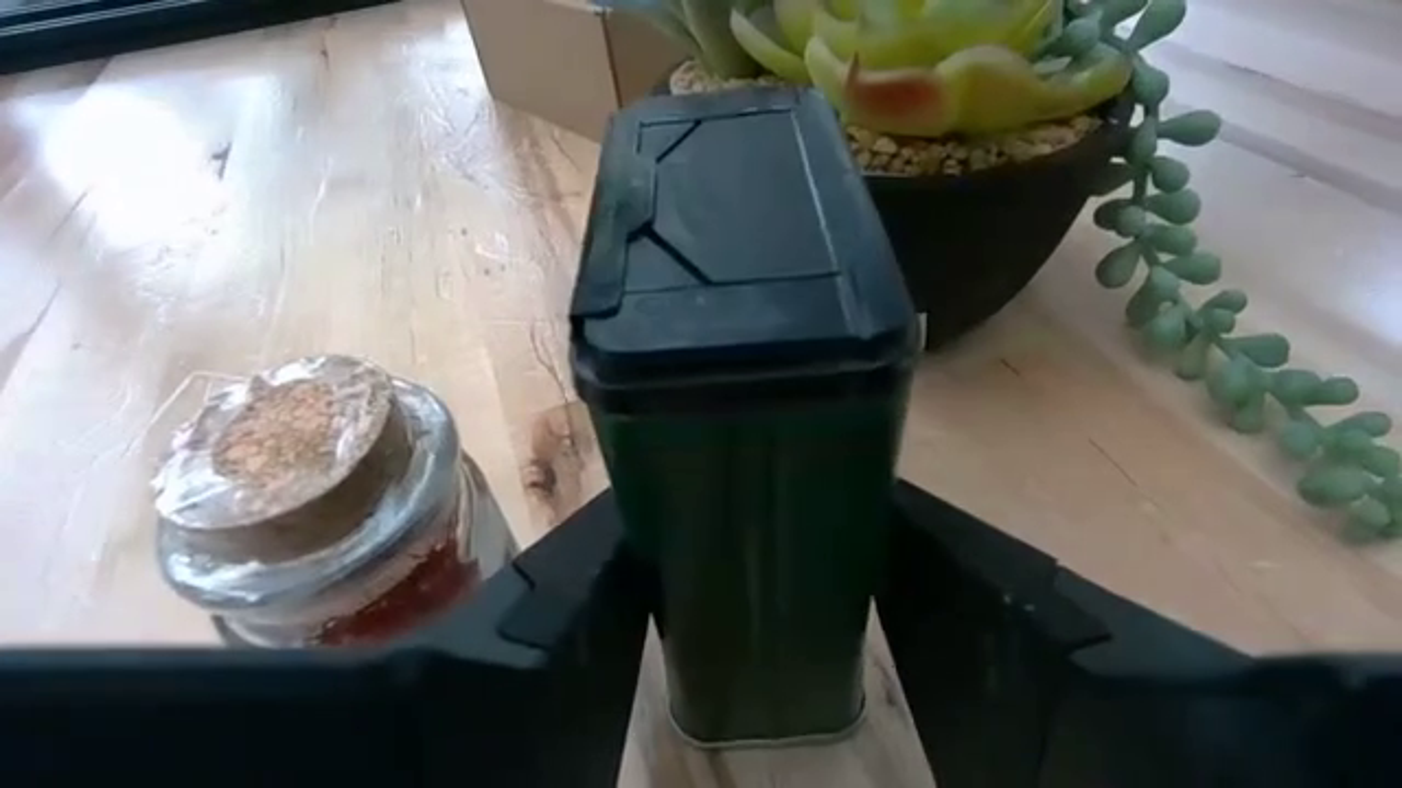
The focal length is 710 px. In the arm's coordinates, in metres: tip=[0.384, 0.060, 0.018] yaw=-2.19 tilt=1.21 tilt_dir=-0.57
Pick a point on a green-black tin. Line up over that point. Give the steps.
Green-black tin: pixel (743, 416)
Spot straight below the gripper: (765, 515)
Error right in the image ~ -0.001 m
Error up in the image ~ -0.021 m (measured parallel to the ground, though from here the point appears above the landing spot)
Image right, in the arm's axes = (cos(yaw), sin(yaw)) = (cos(-2.19), sin(-2.19)) = (-0.580, -0.814)
Image up, in the arm's axes = (-sin(yaw), cos(yaw)) = (0.814, -0.580)
Move = error right * image right + error up * image up = -0.001 * (-0.580, -0.814) + (-0.021) * (0.814, -0.580) = (-0.017, 0.013) m
New position = tip + move = (0.384, 0.060) + (-0.017, 0.013) = (0.367, 0.073) m
Distance to move = sqrt((-0.017)**2 + 0.013**2) = 0.021 m
Already lined up (within 0.02 m)? 0.021 >= 0.02, so no
